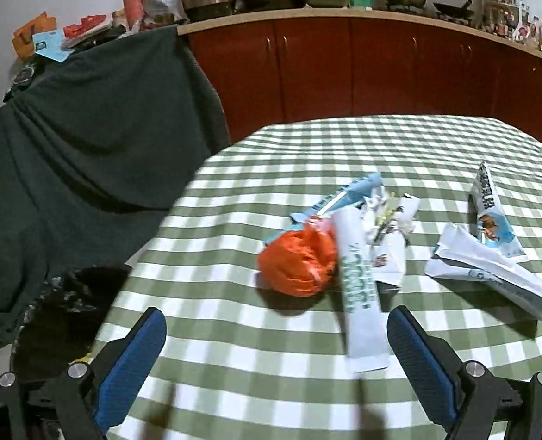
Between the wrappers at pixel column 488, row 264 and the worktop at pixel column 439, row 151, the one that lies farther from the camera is the worktop.
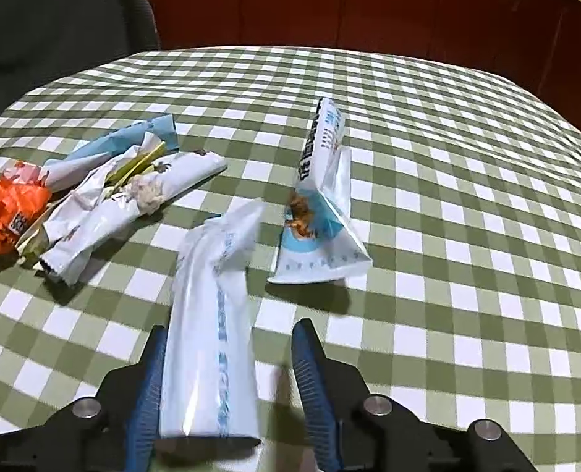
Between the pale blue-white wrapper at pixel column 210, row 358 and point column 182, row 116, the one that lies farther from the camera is point column 182, row 116.
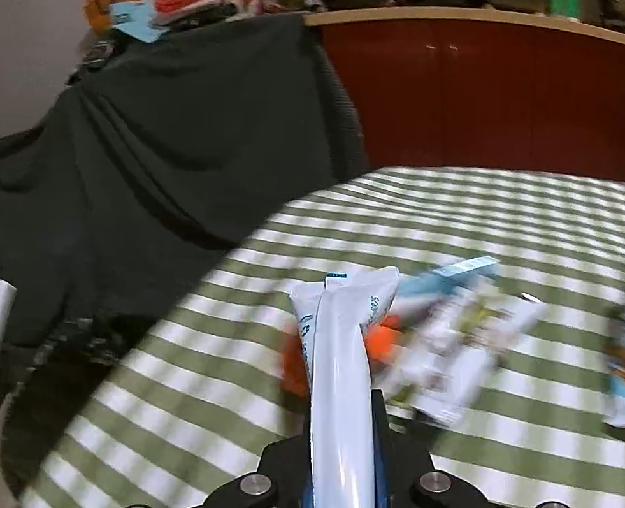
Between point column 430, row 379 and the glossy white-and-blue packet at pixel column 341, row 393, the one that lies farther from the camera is point column 430, row 379.
